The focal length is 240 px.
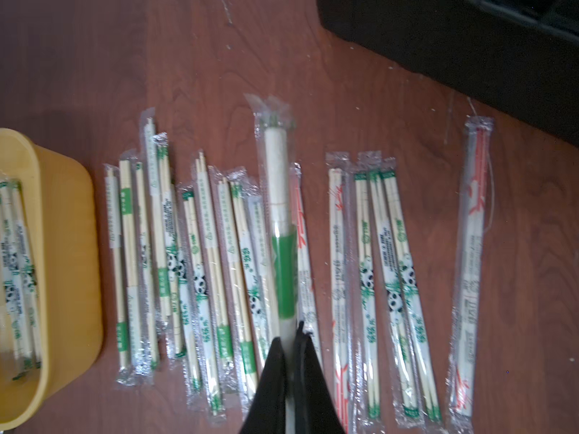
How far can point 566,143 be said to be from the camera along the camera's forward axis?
0.197 meters

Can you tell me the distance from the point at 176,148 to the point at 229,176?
6.9cm

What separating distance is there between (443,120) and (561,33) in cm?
9.3

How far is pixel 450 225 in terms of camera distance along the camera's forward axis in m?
0.209

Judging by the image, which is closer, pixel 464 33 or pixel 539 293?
pixel 464 33

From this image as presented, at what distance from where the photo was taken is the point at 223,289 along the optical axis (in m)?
0.240

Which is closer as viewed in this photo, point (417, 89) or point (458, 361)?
point (458, 361)

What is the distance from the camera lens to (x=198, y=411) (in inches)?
9.39

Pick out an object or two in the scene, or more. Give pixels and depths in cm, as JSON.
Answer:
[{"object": "counter", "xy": [560, 263], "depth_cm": 19.3}]

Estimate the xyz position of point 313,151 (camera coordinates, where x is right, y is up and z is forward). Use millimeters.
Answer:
(23, 59, 236)

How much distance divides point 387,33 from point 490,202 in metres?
0.159

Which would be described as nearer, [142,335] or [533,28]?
[533,28]

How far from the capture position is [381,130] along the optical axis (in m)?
0.225

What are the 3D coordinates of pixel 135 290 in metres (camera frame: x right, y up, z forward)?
(-0.158, -0.071, 0.257)

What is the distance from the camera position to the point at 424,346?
0.669 ft

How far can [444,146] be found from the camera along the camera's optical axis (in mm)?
214

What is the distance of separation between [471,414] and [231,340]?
21.3 centimetres

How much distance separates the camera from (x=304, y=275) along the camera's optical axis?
224 millimetres
